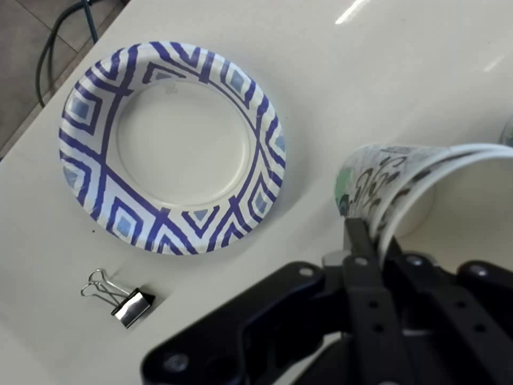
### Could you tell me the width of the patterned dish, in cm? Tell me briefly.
It measures about 14.8 cm.

